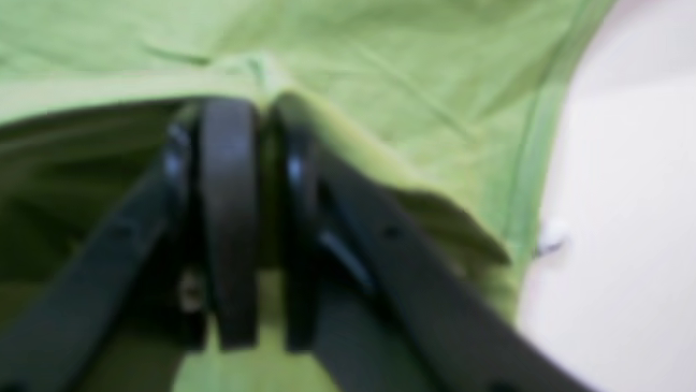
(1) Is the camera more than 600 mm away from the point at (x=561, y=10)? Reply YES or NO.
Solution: NO.
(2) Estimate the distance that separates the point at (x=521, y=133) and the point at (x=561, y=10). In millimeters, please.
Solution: Around 50 mm.
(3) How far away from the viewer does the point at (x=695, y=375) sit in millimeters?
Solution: Around 220 mm.
